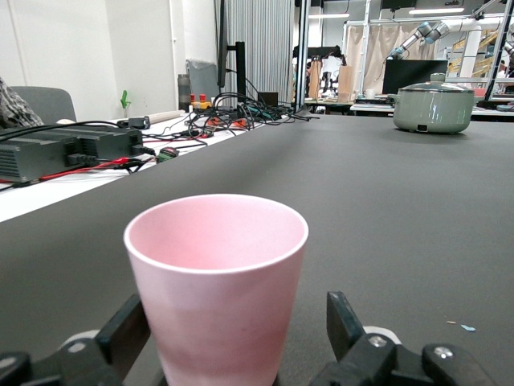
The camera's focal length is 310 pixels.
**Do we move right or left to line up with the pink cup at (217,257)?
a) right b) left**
b

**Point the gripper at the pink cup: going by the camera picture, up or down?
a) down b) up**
b

